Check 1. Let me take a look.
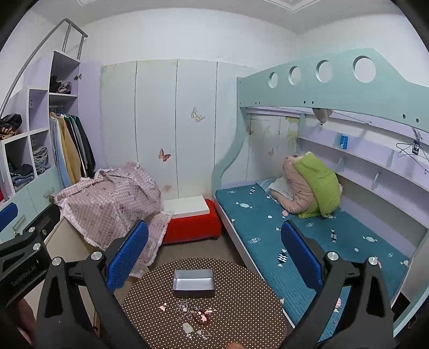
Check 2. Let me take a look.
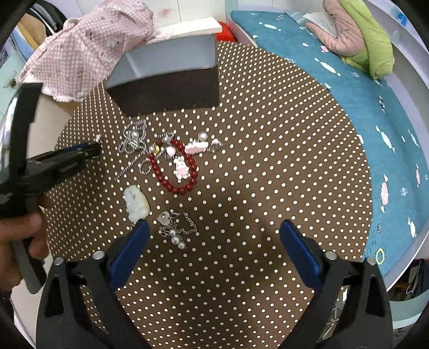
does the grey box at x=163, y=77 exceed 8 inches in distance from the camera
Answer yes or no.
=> No
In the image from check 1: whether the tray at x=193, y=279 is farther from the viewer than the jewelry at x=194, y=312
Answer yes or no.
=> Yes
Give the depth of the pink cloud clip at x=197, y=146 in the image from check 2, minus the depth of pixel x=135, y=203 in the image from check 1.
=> -36.0 inches
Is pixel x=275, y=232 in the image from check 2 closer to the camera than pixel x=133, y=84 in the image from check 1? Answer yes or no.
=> Yes
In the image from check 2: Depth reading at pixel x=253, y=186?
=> 6.9 inches
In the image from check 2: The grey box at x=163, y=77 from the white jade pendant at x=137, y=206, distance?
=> 5.7 inches
